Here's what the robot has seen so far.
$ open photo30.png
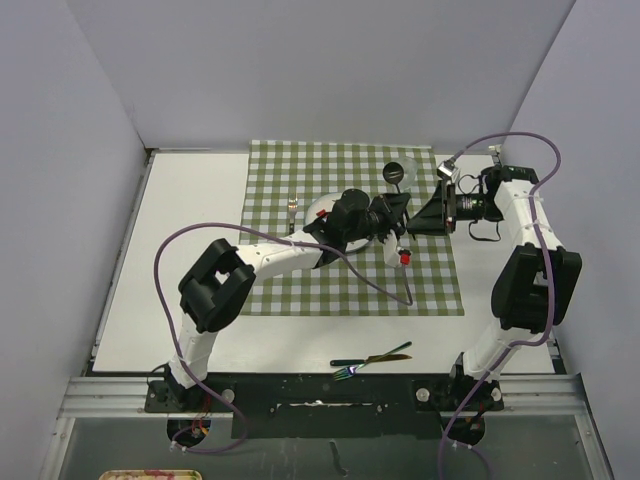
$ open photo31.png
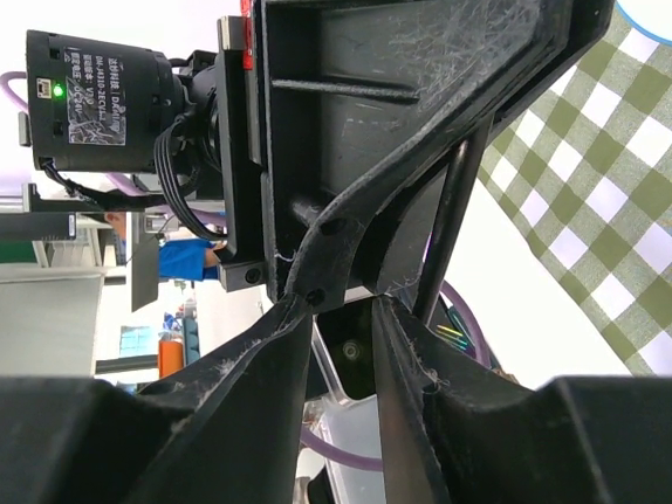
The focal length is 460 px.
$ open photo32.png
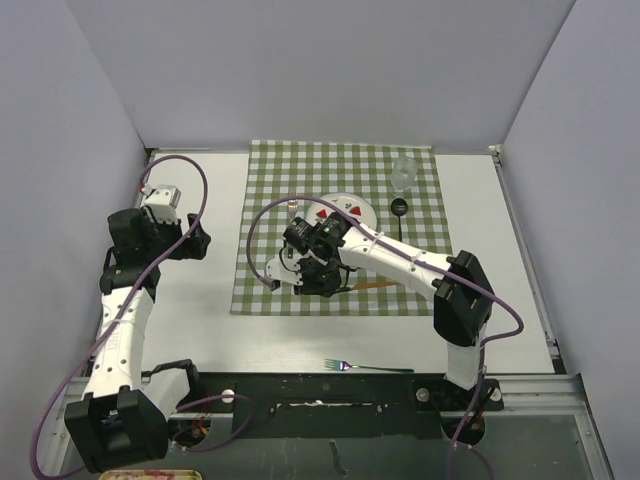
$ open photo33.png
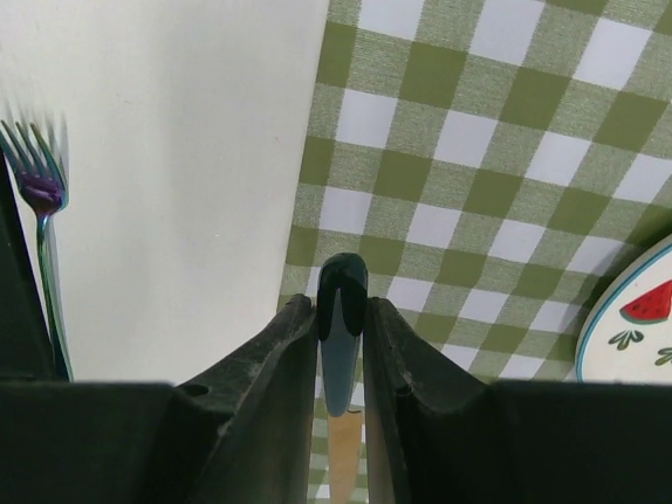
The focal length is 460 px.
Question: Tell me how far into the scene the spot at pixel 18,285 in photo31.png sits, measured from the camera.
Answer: 3138 mm

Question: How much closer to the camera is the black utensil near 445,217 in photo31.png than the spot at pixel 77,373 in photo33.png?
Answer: 206 mm

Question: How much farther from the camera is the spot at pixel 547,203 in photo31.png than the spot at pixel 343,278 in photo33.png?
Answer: 240 mm

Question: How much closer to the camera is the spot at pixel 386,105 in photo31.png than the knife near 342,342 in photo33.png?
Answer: 31 mm

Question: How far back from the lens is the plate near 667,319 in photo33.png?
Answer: 272 mm

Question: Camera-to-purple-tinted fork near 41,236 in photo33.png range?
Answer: 249 mm

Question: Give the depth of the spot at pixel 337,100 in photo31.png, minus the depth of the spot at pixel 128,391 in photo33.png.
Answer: 96 mm

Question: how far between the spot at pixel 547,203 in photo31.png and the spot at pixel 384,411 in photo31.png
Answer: 317 mm

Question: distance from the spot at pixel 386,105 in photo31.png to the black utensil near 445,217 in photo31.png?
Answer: 32 mm

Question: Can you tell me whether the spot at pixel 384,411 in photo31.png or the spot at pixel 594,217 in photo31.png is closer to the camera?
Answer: the spot at pixel 384,411 in photo31.png

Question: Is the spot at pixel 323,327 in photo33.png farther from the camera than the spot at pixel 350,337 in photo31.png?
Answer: no

